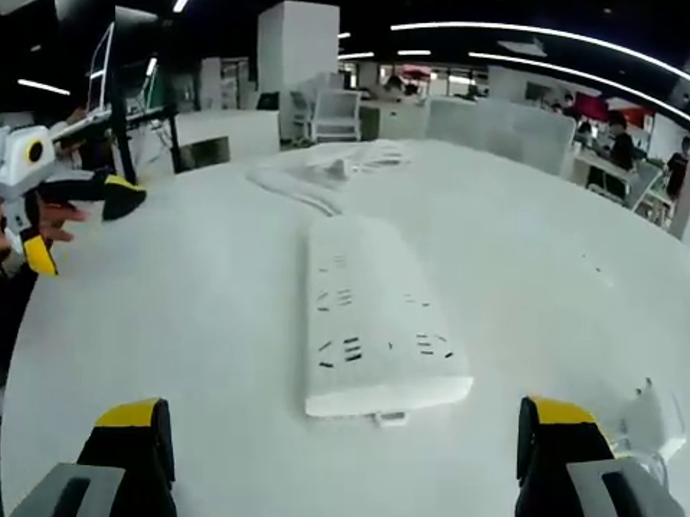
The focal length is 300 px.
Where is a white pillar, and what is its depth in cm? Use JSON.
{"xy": [297, 30], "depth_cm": 346.7}
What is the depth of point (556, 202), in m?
0.49
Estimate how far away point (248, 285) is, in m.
0.25
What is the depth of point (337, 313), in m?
0.19
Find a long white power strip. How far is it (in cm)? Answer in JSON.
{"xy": [383, 357], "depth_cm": 15.5}
